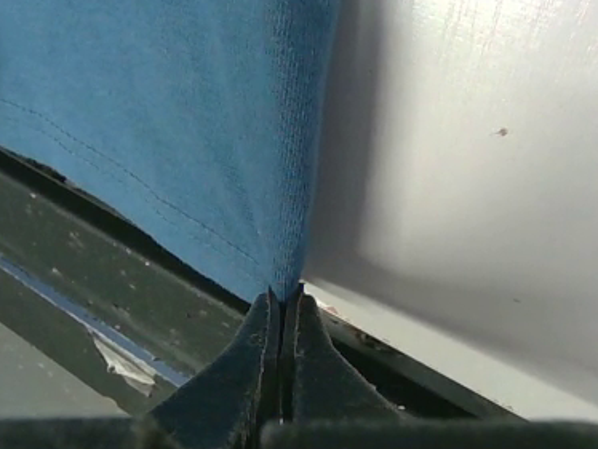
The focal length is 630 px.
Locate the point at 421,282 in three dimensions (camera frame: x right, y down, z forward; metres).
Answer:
(0.027, 0.013, 0.137)

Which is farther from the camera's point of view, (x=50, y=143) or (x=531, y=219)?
(x=50, y=143)

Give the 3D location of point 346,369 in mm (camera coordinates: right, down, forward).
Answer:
(7, 22, 97)

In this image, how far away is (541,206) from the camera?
0.109 metres

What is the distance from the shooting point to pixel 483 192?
0.375ft

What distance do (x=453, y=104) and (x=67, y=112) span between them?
0.108 metres

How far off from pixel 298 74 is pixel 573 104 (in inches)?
1.75

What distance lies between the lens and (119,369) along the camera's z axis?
26.9 cm

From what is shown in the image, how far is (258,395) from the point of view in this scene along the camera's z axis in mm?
87

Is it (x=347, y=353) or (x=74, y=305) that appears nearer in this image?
(x=347, y=353)

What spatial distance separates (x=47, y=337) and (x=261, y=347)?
22.8 centimetres

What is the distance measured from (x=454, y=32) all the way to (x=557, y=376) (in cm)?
7.6

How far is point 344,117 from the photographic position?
12.3 centimetres

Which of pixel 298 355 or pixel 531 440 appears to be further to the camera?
pixel 298 355

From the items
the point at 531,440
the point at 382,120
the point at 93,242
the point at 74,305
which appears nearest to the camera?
the point at 531,440

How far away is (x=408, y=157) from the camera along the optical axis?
0.120 meters

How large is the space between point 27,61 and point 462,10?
0.393ft

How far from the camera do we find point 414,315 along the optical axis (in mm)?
145

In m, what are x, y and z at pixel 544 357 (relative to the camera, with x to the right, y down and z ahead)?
(0.051, 0.028, 0.129)

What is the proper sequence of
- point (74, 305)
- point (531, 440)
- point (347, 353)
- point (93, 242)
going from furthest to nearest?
point (74, 305) → point (93, 242) → point (347, 353) → point (531, 440)

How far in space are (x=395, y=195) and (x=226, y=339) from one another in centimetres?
9.7

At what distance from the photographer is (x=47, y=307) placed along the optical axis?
0.279 m

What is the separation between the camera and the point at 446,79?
105 millimetres
